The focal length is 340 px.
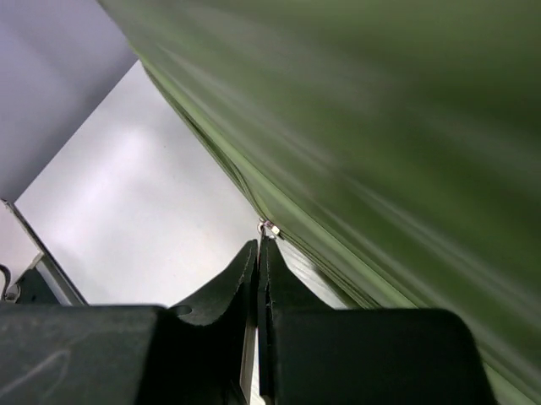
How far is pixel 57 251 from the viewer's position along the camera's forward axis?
1.368ft

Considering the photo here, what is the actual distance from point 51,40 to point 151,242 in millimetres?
358

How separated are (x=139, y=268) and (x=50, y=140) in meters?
0.326

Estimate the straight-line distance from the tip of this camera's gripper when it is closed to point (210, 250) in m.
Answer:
0.175

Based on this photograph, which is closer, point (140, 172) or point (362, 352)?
point (362, 352)

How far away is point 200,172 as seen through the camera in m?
0.374

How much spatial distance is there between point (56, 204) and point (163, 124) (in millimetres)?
195

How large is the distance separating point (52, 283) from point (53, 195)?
154 millimetres

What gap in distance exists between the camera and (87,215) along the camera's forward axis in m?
0.426

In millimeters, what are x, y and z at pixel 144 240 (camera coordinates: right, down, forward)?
(-137, 40, 358)

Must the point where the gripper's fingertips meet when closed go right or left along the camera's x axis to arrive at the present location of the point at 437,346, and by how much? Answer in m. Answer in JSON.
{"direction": "right", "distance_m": 0.020}

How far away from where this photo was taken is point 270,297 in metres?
0.084

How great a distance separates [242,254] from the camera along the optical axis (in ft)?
0.413

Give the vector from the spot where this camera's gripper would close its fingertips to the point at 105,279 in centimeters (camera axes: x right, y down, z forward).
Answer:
(-17.4, 6.2, 20.7)

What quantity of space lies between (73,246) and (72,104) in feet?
0.825

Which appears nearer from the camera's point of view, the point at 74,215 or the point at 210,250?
the point at 210,250

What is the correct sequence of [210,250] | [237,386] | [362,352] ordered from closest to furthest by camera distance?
1. [362,352]
2. [237,386]
3. [210,250]

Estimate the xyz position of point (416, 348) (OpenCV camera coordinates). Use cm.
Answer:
(1.3, 1.3, 3.0)

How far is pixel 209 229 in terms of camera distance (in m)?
0.327

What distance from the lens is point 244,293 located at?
0.291ft

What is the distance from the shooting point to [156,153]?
42.7cm

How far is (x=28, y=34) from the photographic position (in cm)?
45.5

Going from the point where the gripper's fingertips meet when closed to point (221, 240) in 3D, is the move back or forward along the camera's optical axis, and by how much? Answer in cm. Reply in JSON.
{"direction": "forward", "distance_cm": 16.6}

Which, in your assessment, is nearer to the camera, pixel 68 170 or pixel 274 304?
pixel 274 304

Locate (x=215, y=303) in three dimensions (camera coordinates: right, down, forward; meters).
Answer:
(-0.014, 0.024, 0.080)

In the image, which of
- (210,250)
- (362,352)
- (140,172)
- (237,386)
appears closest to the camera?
(362,352)

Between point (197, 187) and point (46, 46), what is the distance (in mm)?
338
